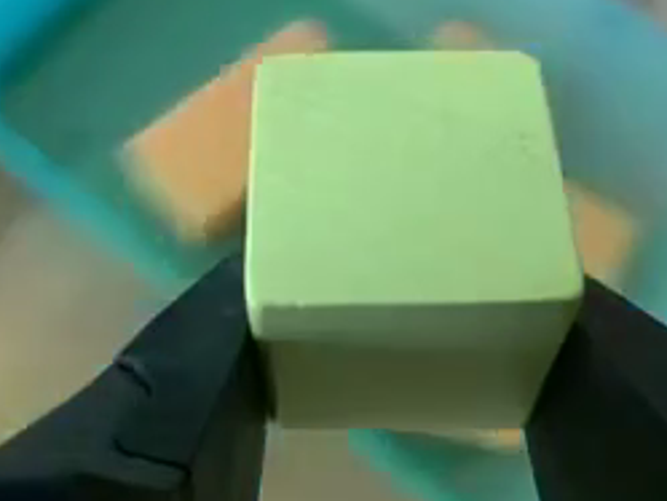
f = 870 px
- The light green block at <416, 277> is the destination. Which way should the orange block at <188, 154> be pushed: left or right?
= right
- The orange block at <188, 154> won't move. To reach it, does the light green block at <416, 277> go up or down in the image?
= up
- Look at the orange block at <188, 154>. Is the light green block at <416, 277> closer to the camera than that, or farther?
= closer
- if the fingers only open to 2 inches, is the light green block at <416, 277> too wide for them?
= no
